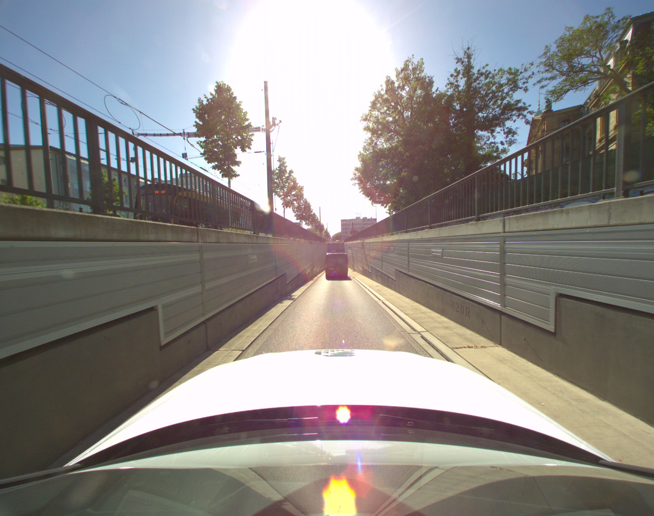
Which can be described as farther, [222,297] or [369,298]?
[369,298]

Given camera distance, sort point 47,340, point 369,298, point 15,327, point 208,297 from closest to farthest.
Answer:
point 15,327 → point 47,340 → point 208,297 → point 369,298

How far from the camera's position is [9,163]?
5.98 ft

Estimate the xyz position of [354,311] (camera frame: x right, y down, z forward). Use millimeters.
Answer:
(694, 1612, 7288)

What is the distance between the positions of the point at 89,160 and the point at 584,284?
17.3 feet

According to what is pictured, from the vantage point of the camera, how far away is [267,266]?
7.94m

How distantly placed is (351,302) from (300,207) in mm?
20952

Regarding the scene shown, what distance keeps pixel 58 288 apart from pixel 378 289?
11337 mm

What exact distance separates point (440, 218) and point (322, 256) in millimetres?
35193

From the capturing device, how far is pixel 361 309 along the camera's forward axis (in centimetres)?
745

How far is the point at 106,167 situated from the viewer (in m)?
2.51

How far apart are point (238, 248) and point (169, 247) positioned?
232 cm

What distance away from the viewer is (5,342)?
161 cm

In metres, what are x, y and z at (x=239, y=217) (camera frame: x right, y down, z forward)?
(-2.39, -1.00, 6.32)

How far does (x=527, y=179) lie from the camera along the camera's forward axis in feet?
12.0

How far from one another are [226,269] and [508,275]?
4989mm

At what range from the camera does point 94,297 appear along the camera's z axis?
7.25 feet

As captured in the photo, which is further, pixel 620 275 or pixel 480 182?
pixel 480 182

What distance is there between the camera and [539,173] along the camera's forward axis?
3.43 m

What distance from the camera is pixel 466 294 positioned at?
16.5ft

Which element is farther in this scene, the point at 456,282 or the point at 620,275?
the point at 456,282

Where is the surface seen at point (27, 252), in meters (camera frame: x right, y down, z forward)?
(-2.16, -0.03, 1.74)

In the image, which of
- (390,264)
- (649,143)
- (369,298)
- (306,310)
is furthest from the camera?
(390,264)
